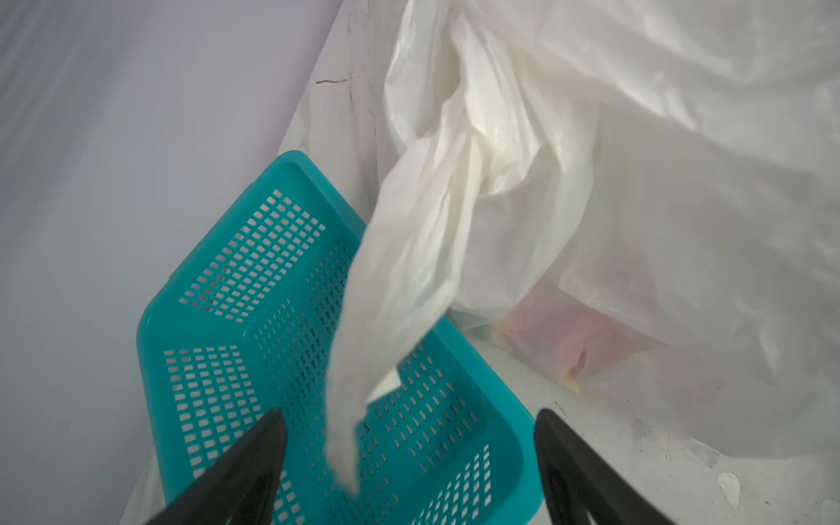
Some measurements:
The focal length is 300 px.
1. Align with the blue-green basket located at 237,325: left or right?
left
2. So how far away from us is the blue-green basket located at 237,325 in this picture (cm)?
~38.7 centimetres
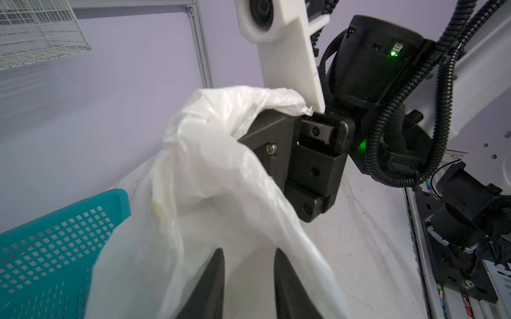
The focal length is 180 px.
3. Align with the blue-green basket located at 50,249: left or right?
left
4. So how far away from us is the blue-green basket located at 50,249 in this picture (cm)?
~31.3 centimetres
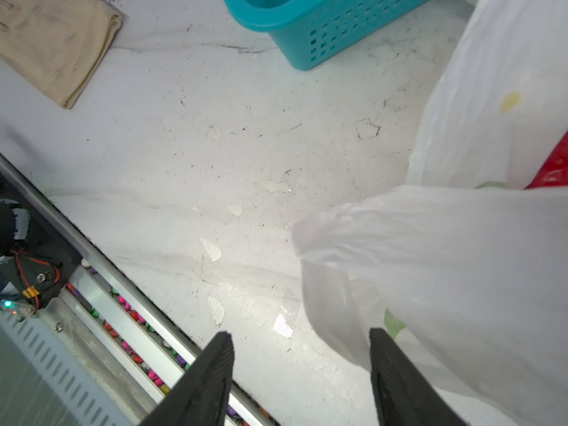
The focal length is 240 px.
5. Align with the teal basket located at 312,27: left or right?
right
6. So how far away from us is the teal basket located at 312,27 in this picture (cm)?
~19.0 centimetres
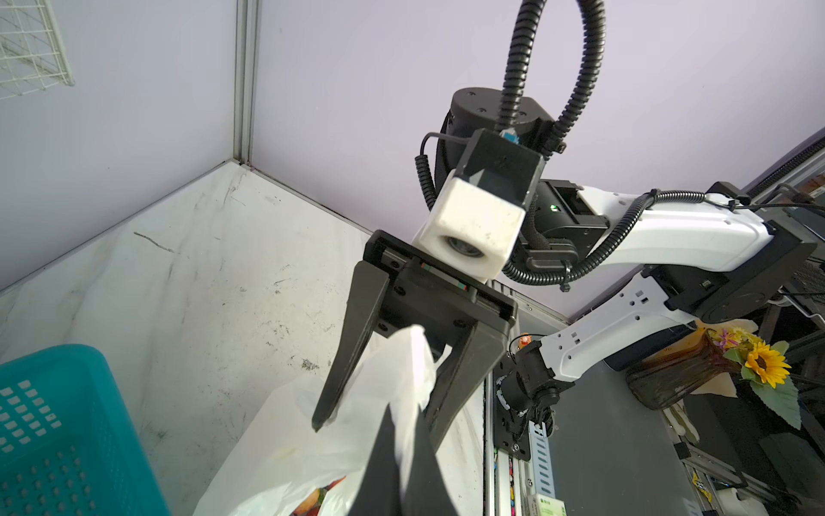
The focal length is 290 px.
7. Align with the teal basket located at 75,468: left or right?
left
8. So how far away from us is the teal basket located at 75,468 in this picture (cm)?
~30.1 centimetres
